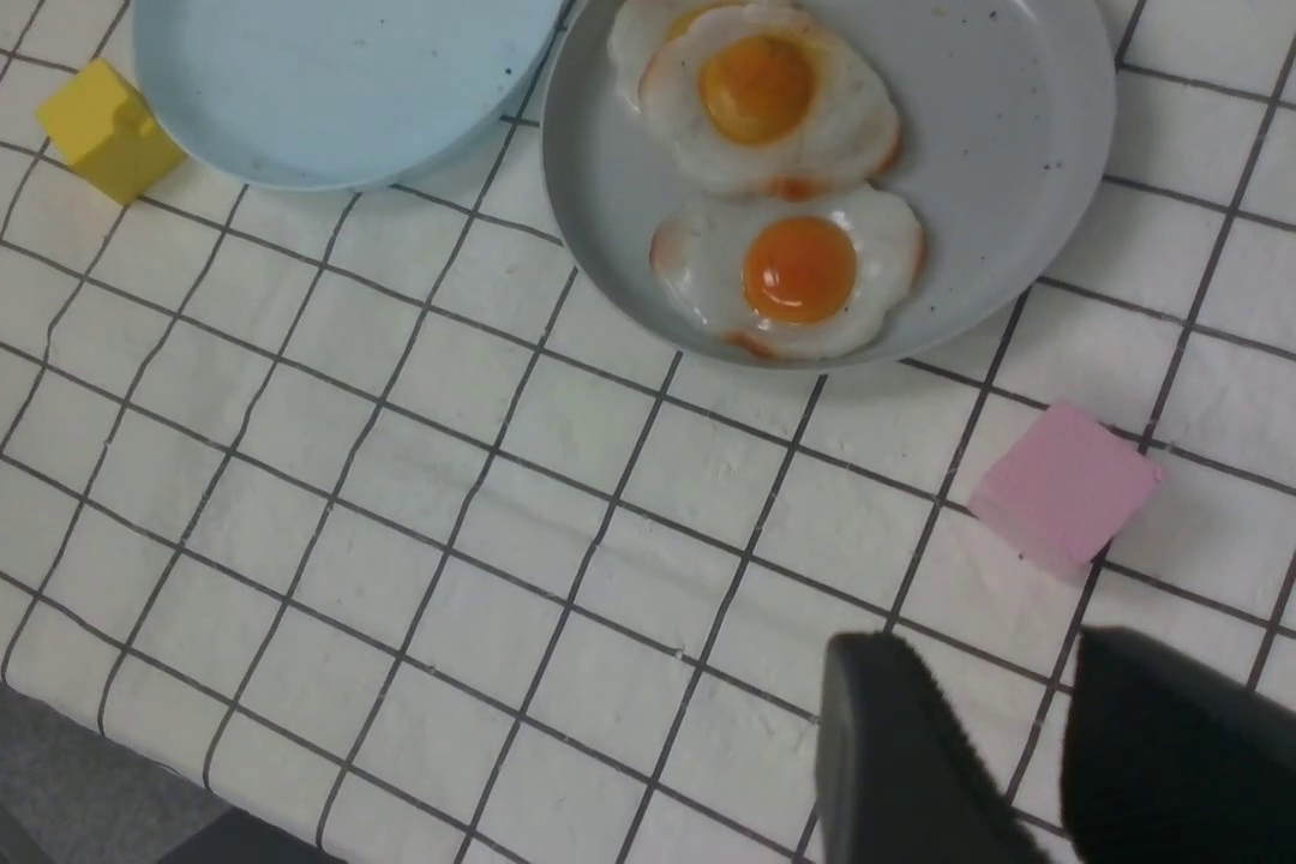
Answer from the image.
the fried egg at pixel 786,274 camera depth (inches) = 14.3
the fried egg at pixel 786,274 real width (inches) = 2.2
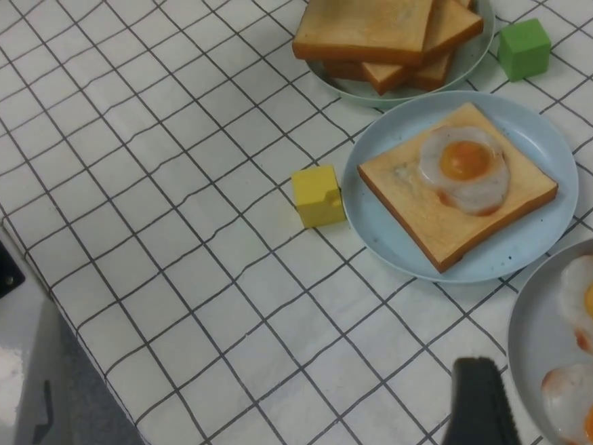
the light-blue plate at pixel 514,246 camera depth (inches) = 18.8
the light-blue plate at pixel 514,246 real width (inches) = 7.4
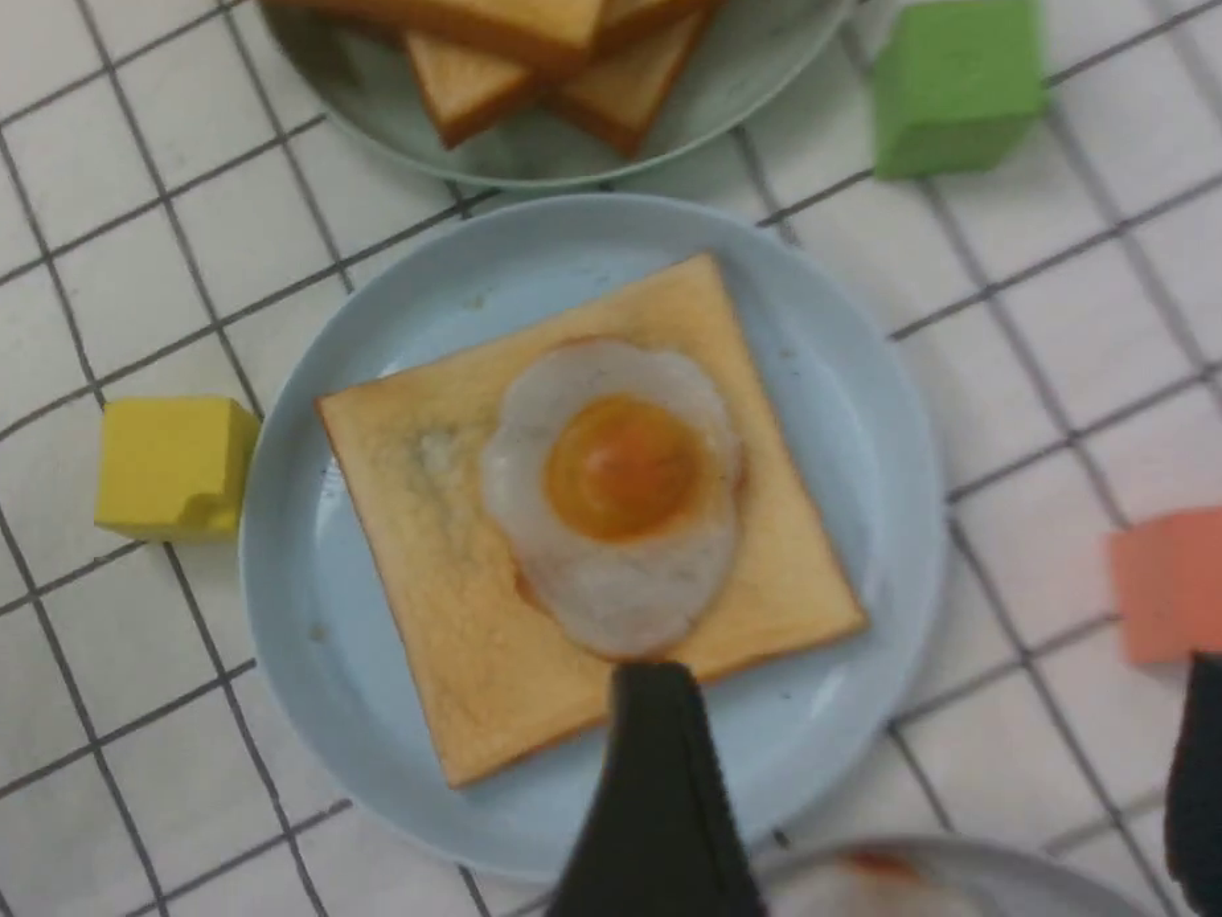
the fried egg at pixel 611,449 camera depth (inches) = 12.4
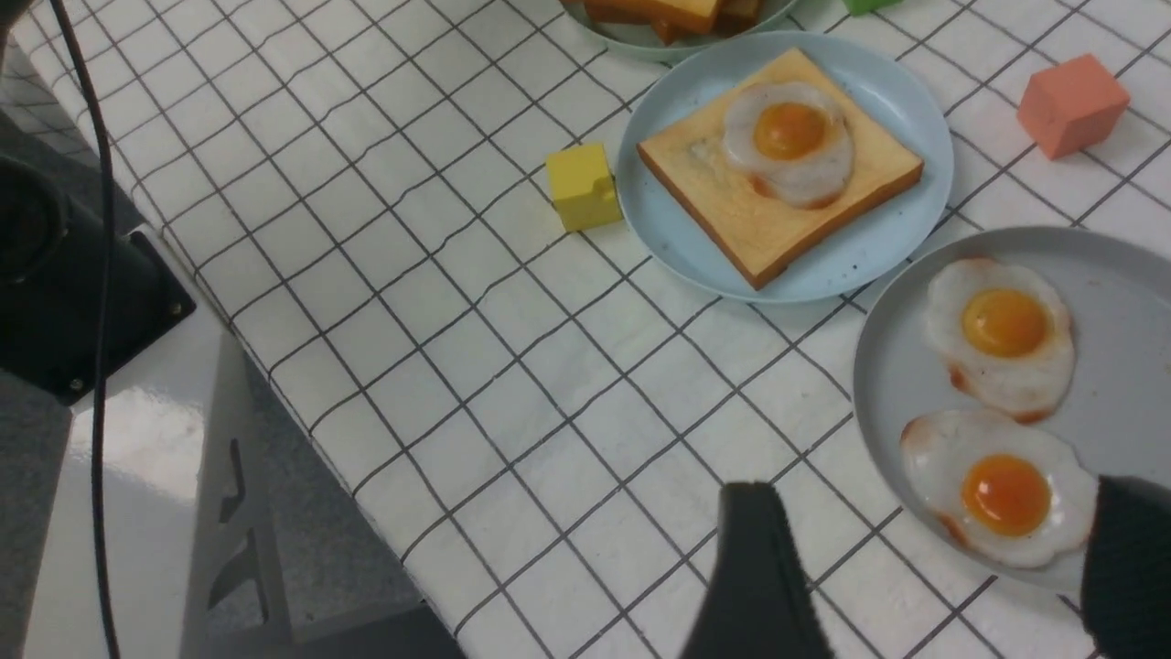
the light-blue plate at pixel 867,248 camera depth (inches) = 18.1
